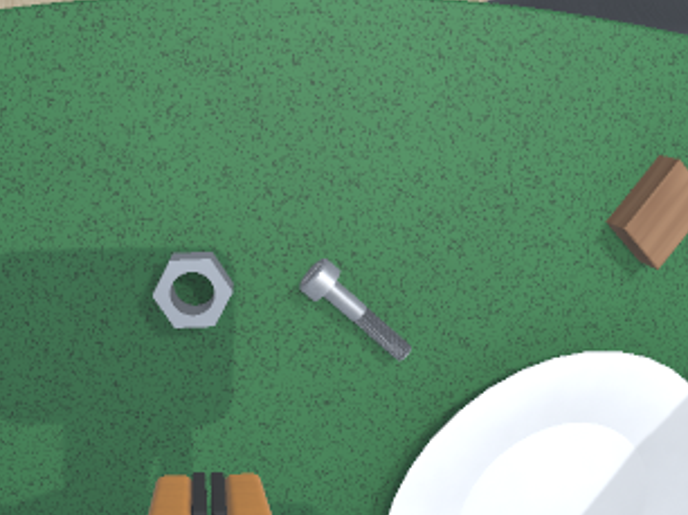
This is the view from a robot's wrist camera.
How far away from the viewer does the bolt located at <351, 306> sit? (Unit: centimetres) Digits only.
32.4
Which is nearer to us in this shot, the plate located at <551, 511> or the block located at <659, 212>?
block
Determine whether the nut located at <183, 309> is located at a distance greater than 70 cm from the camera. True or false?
False.
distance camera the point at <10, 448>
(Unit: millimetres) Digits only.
330
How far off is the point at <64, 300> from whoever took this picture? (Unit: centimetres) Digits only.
31.9
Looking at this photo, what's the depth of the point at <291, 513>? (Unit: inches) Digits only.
14.2
